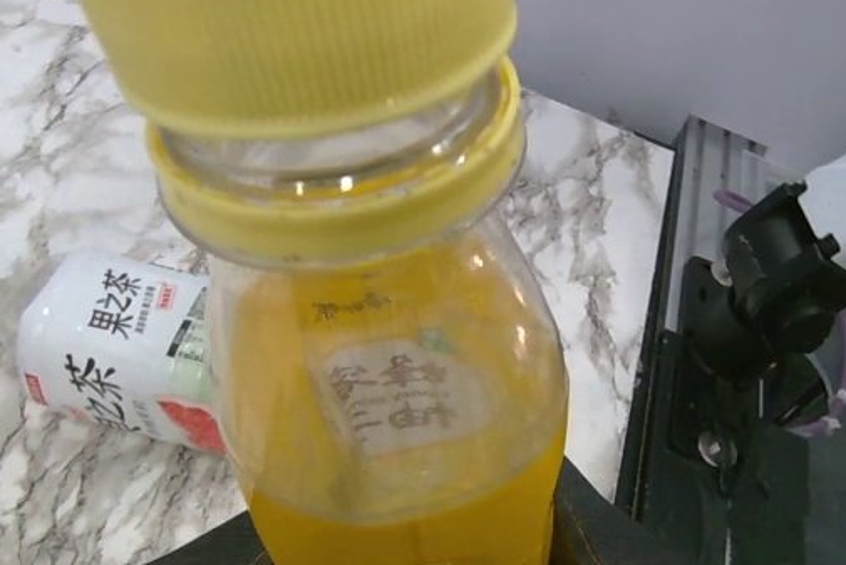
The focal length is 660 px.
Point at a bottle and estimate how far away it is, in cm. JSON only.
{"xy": [106, 329], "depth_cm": 32.5}
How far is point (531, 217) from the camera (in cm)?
56.2
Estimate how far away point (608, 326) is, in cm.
52.0
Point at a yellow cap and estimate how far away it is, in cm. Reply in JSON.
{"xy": [221, 49], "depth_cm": 4.5}
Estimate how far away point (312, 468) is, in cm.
7.4
